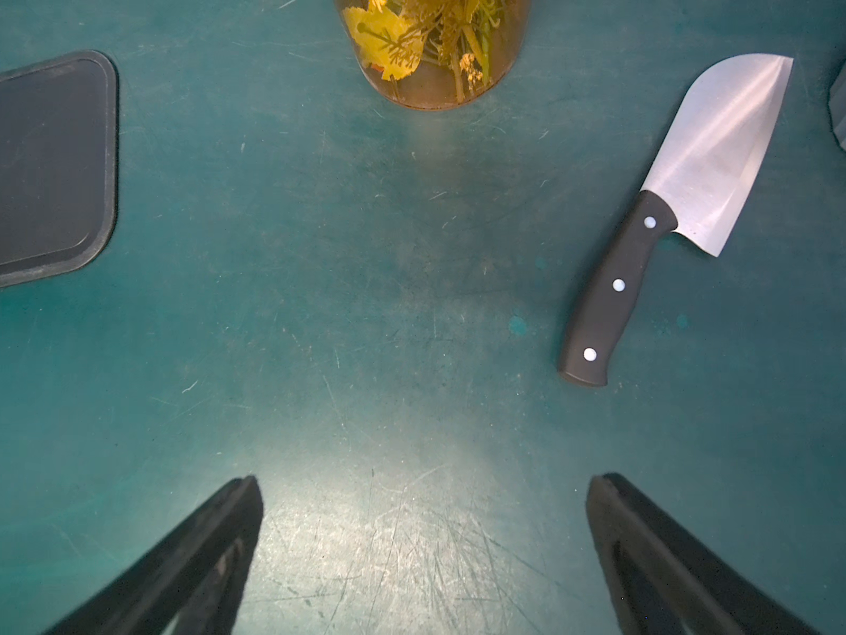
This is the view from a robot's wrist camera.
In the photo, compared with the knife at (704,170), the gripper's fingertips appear lower.
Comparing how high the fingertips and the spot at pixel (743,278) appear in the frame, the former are lower.
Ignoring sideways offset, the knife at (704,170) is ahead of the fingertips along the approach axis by 21.0 cm.
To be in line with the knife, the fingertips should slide 20.2 cm right.
